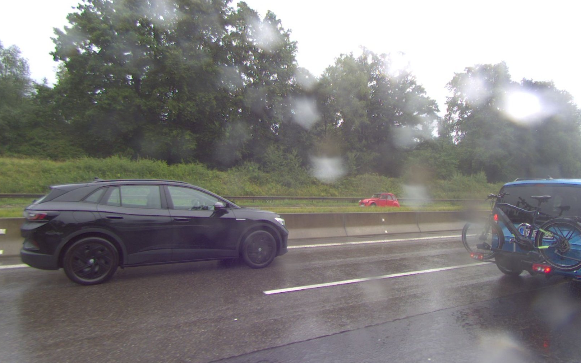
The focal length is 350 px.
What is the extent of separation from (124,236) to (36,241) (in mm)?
1113

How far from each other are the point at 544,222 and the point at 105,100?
4064 centimetres

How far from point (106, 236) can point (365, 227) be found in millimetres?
8523

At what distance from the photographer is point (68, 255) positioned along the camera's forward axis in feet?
18.1

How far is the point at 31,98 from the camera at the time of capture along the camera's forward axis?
4174 centimetres

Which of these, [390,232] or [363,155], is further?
[363,155]

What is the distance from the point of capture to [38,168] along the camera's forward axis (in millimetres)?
30709

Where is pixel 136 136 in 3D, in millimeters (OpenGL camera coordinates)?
(-18397, 5145, -44001)

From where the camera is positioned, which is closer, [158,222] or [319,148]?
[158,222]

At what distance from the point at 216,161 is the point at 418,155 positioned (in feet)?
134

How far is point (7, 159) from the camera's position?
102 ft

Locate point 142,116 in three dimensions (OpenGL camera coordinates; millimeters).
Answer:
(-16704, 7015, -41608)

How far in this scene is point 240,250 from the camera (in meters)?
6.69

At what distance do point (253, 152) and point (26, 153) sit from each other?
989 inches

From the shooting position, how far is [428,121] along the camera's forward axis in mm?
55479

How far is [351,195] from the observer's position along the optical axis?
39714mm

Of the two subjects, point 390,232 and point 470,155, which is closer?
point 390,232

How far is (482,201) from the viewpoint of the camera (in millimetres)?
5564

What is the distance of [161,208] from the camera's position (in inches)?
243

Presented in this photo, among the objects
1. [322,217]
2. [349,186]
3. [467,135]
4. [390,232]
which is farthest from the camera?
[467,135]

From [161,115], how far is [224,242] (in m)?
43.8

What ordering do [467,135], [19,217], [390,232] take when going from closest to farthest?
1. [19,217]
2. [390,232]
3. [467,135]

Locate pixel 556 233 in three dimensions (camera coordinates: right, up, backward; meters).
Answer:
(3.62, -0.68, -4.55)
